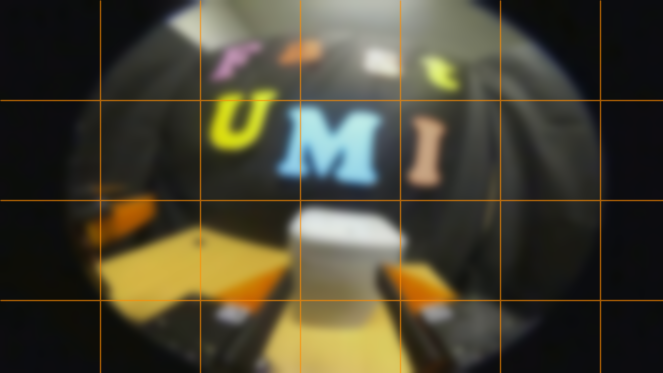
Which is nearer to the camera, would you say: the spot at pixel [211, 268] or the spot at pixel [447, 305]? Looks like the spot at pixel [447, 305].
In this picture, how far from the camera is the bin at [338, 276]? I'd say 25.8 cm.
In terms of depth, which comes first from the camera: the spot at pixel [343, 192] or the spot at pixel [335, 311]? The spot at pixel [335, 311] is closer.
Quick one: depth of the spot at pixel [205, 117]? Estimated at 65.4 cm.
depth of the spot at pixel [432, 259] Roughly 65.5 cm.
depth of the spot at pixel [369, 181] The camera is 60.9 cm from the spot at pixel [369, 181].
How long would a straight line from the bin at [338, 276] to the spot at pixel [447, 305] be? ~22.8 cm
